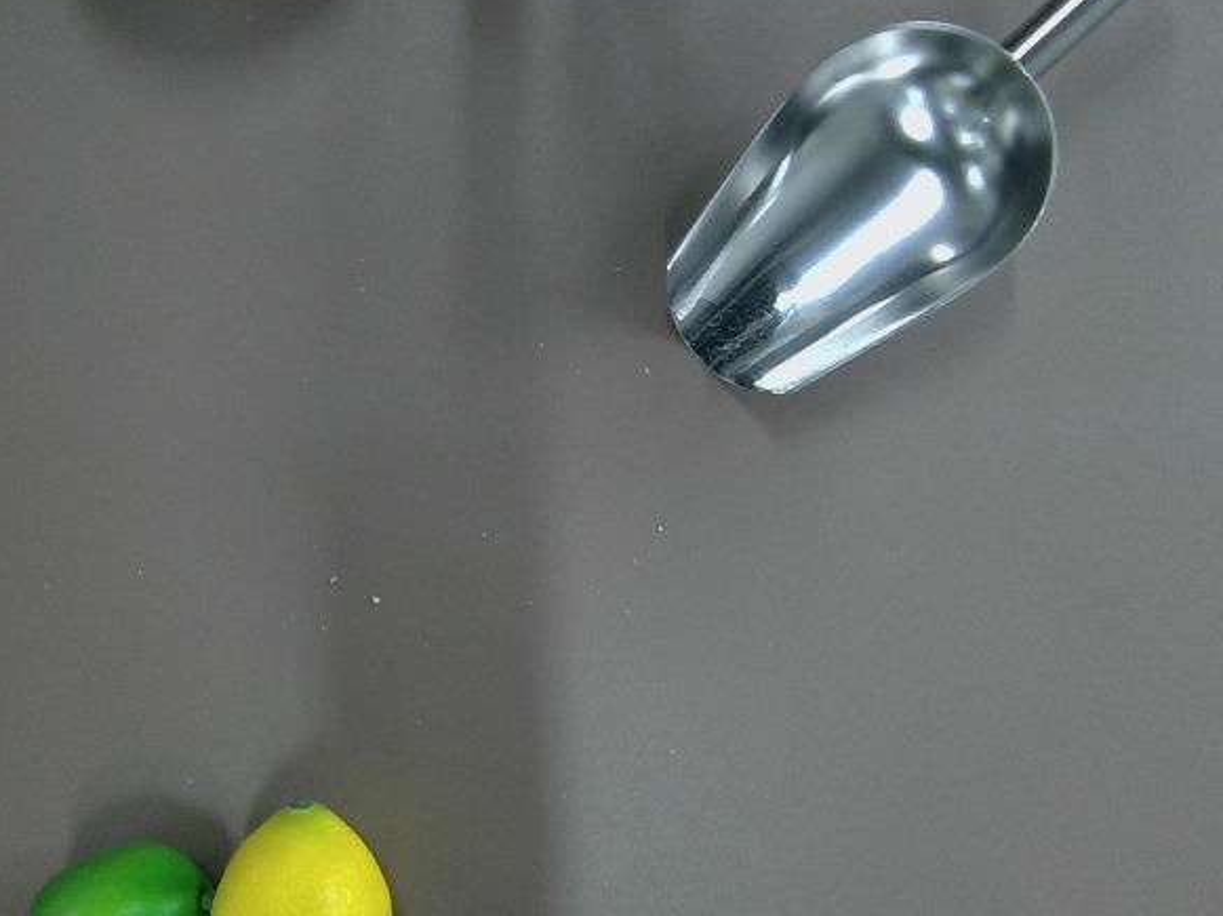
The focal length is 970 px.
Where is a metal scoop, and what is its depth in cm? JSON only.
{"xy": [866, 213], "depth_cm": 36.7}
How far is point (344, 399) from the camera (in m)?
0.403
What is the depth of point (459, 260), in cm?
40.2
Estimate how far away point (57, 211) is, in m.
0.418
